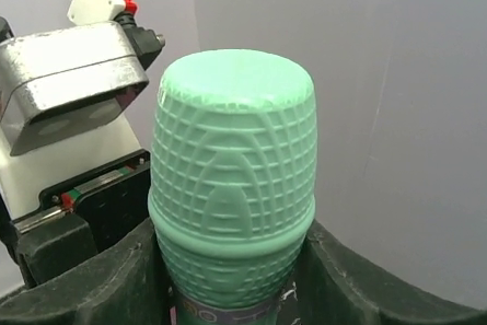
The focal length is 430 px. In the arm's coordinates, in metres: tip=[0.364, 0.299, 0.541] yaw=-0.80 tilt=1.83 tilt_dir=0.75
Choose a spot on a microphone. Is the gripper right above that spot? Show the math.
Microphone: at (231, 202)
Where the gripper would land: (231, 223)
Offset right in the image ≈ 0.002 m
Offset up in the image ≈ -0.037 m (measured parallel to the ground, though from here the point appears above the landing spot)
Image right, in the arm's axes = (cos(yaw), sin(yaw)) = (cos(-0.80), sin(-0.80)) = (0.697, -0.717)
Image up, in the arm's axes = (-sin(yaw), cos(yaw)) = (0.717, 0.697)
Move = offset right × image right + offset up × image up = 0.002 × (0.697, -0.717) + (-0.037) × (0.717, 0.697) = (-0.025, -0.027) m
New position = tip + move = (0.364, 0.299) + (-0.025, -0.027) = (0.339, 0.272) m
Distance to move = √((-0.025)² + (-0.027)²) = 0.037 m
Lined up (within 0.02 m)? 0.037 ≥ 0.02, so no
